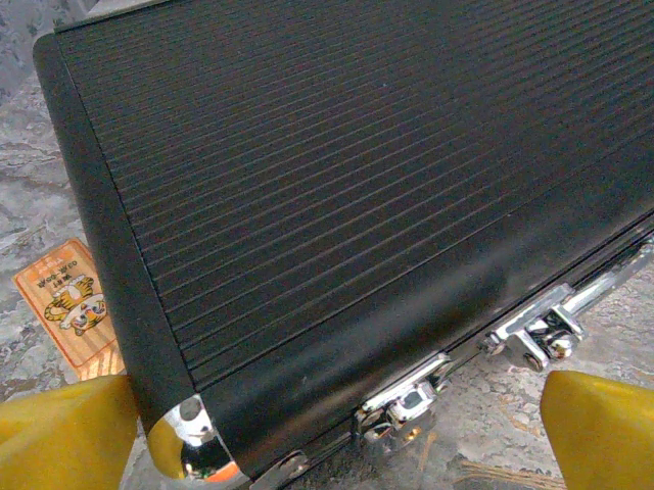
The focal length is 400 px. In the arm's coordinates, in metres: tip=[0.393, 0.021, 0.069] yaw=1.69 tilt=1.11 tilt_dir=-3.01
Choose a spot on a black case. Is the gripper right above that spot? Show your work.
Black case: at (337, 204)
Spot straight below the gripper: (337, 396)
Error right in the picture ≈ 0.001 m
Error up in the picture ≈ 0.041 m
Picture right, in the arm's axes = (cos(yaw), sin(yaw)) = (cos(1.69), sin(1.69)) = (-0.119, 0.993)
Picture up, in the arm's axes = (-sin(yaw), cos(yaw)) = (-0.993, -0.119)
Move = error right × picture right + error up × picture up = 0.001 × (-0.119, 0.993) + 0.041 × (-0.993, -0.119) = (-0.041, -0.004) m
New position = tip + move = (0.393, 0.021) + (-0.041, -0.004) = (0.352, 0.017) m
Distance to move = √((-0.041)² + (-0.004)²) = 0.041 m
Lined up (within 0.02 m)? 0.041 ≥ 0.02, so no
